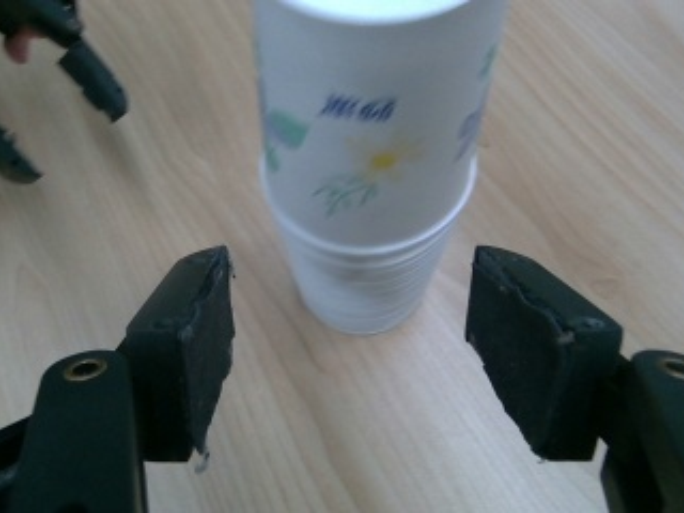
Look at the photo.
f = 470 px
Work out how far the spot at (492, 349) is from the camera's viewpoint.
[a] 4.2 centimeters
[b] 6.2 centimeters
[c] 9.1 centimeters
c
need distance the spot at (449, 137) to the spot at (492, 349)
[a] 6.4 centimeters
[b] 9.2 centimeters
a
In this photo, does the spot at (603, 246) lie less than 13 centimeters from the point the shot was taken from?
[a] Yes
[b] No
b
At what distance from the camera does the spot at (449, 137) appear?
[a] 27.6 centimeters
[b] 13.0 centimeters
b
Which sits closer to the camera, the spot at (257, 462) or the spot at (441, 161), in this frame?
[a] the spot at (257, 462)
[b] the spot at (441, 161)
b
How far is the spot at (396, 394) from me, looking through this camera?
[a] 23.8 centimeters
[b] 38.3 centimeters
a
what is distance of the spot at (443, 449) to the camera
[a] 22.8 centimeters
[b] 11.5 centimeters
a
